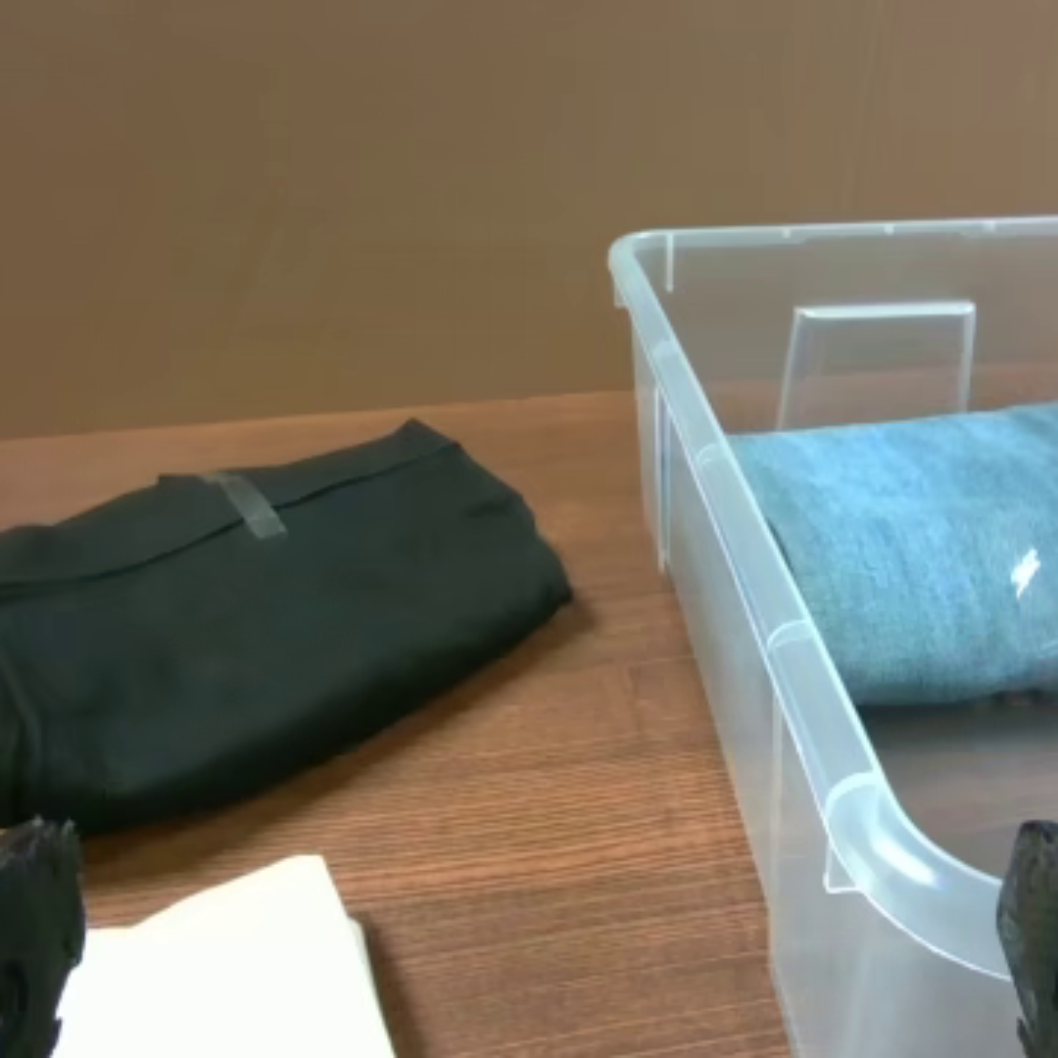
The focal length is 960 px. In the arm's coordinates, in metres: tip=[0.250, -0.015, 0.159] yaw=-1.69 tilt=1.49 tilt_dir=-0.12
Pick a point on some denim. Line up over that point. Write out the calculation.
Denim: at (1047, 545)
Spot straight below the gripper: below the image
Gap right in the image ≈ 0.178 m
Gap up in the image ≈ 0.229 m
Image right, in the arm's axes = (cos(yaw), sin(yaw)) = (cos(-1.69), sin(-1.69)) = (-0.119, -0.993)
Image up, in the arm's axes = (-sin(yaw), cos(yaw)) = (0.993, -0.119)
Move = gap right × image right + gap up × image up = 0.178 × (-0.119, -0.993) + 0.229 × (0.993, -0.119) = (0.206, -0.204) m
New position = tip + move = (0.250, -0.015) + (0.206, -0.204) = (0.456, -0.219) m
Length of the move = √(0.206² + (-0.204)²) = 0.290 m
Already lined up (within 0.02 m)? 0.290 ≥ 0.02, so no
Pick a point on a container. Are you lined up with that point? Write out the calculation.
Container: at (824, 324)
Spot straight below the gripper: below the image
Gap right in the image ≈ 0.133 m
Gap up in the image ≈ 0.388 m
Image right, in the arm's axes = (cos(yaw), sin(yaw)) = (cos(-1.69), sin(-1.69)) = (-0.119, -0.993)
Image up, in the arm's axes = (-sin(yaw), cos(yaw)) = (0.993, -0.119)
Move = gap right × image right + gap up × image up = 0.133 × (-0.119, -0.993) + 0.388 × (0.993, -0.119) = (0.369, -0.178) m
New position = tip + move = (0.250, -0.015) + (0.369, -0.178) = (0.619, -0.193) m
Length of the move = √(0.369² + (-0.178)²) = 0.410 m
Lined up (within 0.02 m)? 0.410 ≥ 0.02, so no
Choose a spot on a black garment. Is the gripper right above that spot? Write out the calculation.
Black garment: at (177, 648)
Spot straight below the gripper: below the image
Gap right in the image ≈ -0.137 m
Gap up in the image ≈ 0.209 m
Image right, in the arm's axes = (cos(yaw), sin(yaw)) = (cos(-1.69), sin(-1.69)) = (-0.119, -0.993)
Image up, in the arm's axes = (-sin(yaw), cos(yaw)) = (0.993, -0.119)
Move = gap right × image right + gap up × image up = -0.137 × (-0.119, -0.993) + 0.209 × (0.993, -0.119) = (0.224, 0.111) m
New position = tip + move = (0.250, -0.015) + (0.224, 0.111) = (0.474, 0.096) m
Length of the move = √(0.224² + 0.111²) = 0.250 m
Lined up (within 0.02 m)? 0.250 ≥ 0.02, so no
